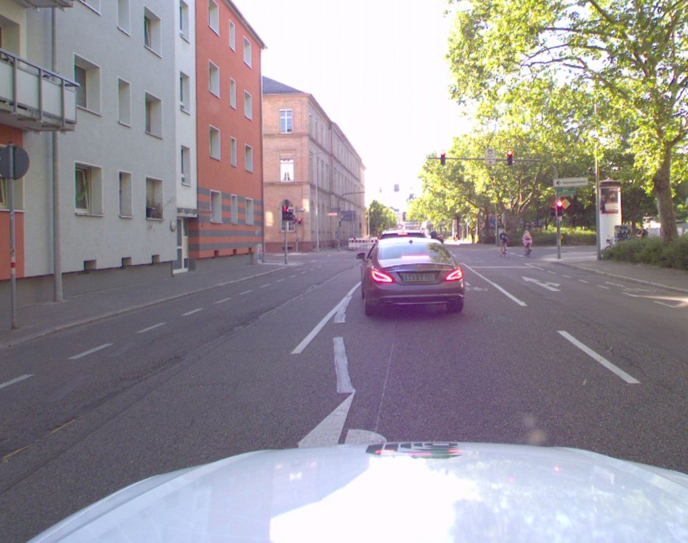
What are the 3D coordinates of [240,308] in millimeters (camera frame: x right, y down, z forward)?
(-2165, 764, 12606)

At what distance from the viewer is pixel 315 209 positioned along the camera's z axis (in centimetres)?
5176

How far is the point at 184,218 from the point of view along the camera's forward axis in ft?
75.1

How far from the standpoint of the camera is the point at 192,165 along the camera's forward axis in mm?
22483

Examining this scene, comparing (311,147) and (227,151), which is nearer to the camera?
(227,151)

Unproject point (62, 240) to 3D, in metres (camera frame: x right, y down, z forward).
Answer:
(-6.74, -0.80, 14.50)

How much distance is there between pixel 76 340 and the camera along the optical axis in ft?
31.2

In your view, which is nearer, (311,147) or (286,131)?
(311,147)

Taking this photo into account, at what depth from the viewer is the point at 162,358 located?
7.83m

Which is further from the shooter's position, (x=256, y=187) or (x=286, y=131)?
(x=286, y=131)

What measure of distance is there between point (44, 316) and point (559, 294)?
11.2 m

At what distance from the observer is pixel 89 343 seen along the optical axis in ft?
30.2

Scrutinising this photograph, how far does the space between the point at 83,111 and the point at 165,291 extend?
5.18m

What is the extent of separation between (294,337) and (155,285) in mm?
10496

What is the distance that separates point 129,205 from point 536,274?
13.7 meters

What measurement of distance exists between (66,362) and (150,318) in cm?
400

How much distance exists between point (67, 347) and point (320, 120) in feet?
160

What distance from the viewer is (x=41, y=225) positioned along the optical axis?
13702 mm

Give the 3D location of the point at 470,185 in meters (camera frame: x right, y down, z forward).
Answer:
(15.92, -10.61, 67.76)

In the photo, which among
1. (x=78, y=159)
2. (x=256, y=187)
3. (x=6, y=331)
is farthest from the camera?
(x=256, y=187)

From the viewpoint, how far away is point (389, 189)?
5141cm

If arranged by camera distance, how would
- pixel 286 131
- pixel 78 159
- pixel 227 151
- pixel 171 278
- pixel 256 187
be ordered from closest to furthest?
pixel 78 159, pixel 171 278, pixel 227 151, pixel 256 187, pixel 286 131

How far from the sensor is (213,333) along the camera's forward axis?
9544 mm
